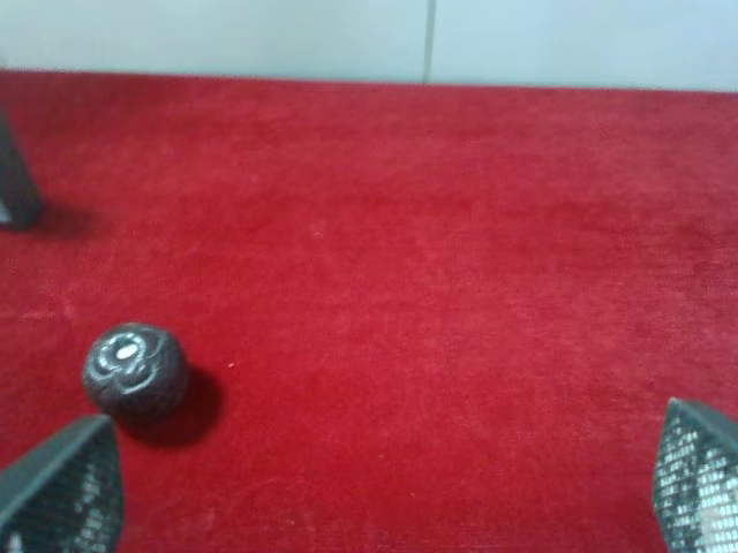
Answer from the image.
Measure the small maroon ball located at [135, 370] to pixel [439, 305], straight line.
That's roughly 20.3 centimetres.
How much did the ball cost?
I can't tell the ball's price from the photo.
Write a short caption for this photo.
A small dark ball with an embossed pattern rests on a red cloth surface between gripper fingers.
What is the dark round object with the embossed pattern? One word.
Ball
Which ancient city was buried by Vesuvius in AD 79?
Pompeii was buried by the eruption of Mount Vesuvius in AD 79, along with nearby towns such as Herculaneum.
